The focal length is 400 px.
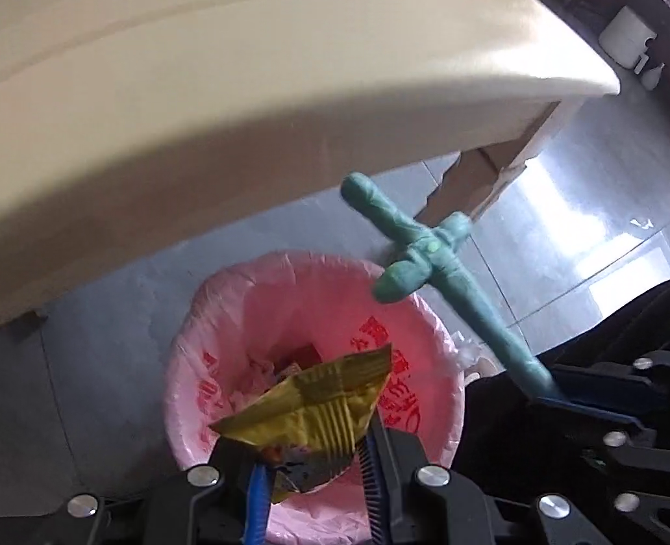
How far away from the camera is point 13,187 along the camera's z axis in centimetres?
13.4

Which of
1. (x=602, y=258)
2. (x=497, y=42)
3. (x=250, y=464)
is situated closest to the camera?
(x=250, y=464)

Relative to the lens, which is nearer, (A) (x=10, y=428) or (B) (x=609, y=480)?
(B) (x=609, y=480)

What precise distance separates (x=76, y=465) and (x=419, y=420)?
0.502 metres

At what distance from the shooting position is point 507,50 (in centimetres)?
25.6

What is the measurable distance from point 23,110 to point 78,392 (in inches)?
19.62

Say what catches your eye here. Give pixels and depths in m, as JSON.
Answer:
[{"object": "bench", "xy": [128, 91], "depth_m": 0.166}, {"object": "grey tile floor", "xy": [570, 253], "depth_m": 0.810}, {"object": "round bin", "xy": [193, 383], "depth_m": 0.326}, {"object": "crumpled yellow wrapper", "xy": [317, 409], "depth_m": 0.089}]

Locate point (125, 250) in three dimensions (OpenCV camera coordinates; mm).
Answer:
(-133, -16, 230)

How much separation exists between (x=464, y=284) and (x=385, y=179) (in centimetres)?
64.3

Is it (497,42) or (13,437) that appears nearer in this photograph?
(497,42)

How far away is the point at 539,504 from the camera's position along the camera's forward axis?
0.062m

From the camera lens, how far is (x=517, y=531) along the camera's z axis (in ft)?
0.199

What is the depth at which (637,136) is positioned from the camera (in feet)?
3.921

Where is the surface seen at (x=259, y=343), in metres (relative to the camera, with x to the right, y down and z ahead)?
(-0.088, 0.082, 0.454)

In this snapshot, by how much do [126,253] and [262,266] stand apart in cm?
13.5

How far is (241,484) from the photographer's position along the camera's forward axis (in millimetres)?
73

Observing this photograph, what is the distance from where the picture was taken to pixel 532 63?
258 mm

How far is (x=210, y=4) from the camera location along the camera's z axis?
21.0cm
